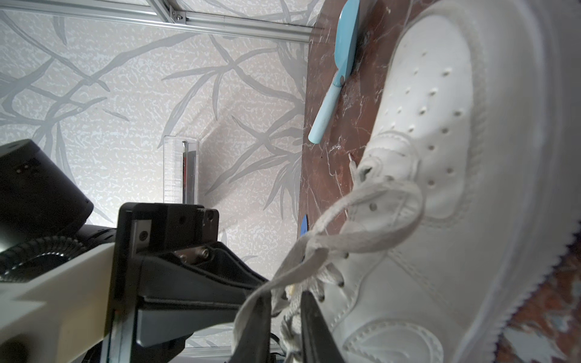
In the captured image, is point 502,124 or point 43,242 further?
point 43,242

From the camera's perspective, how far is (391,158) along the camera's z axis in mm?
86

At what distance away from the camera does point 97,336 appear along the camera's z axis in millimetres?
113

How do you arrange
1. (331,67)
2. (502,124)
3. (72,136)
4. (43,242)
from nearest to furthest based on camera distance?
(502,124), (43,242), (331,67), (72,136)

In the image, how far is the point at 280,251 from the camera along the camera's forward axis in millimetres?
733

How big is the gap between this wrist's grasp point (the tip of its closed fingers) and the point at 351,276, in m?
0.03

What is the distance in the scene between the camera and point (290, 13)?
1.788 ft

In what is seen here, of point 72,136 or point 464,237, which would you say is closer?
point 464,237

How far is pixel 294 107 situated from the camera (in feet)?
2.16

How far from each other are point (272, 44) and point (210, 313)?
688 millimetres

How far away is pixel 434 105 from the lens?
80mm

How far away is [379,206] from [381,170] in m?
0.01

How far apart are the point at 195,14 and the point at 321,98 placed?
1.466ft

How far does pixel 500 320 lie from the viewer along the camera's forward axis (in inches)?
3.64

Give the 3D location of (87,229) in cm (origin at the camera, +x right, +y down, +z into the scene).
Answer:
(-16.2, 3.6, 16.9)

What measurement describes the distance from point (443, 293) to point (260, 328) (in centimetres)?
7.3

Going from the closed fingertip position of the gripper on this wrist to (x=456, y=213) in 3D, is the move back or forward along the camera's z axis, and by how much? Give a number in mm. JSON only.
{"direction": "back", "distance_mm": 18}

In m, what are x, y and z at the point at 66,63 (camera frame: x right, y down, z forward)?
(-0.626, -0.323, 0.591)

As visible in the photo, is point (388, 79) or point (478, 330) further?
point (388, 79)

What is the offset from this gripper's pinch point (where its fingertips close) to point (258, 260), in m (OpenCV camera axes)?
(-0.087, 0.210, 0.638)

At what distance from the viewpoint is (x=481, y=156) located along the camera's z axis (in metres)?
0.07

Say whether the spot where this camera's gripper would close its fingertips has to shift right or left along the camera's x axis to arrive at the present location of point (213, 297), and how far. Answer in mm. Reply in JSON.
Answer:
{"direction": "left", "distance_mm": 38}

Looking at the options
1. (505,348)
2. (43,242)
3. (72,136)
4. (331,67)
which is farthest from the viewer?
(72,136)

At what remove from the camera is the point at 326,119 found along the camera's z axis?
1.153ft

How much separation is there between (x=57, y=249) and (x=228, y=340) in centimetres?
80.9

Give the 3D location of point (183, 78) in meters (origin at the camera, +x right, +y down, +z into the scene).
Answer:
(-0.302, -0.295, 0.618)

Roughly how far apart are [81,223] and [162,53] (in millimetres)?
624
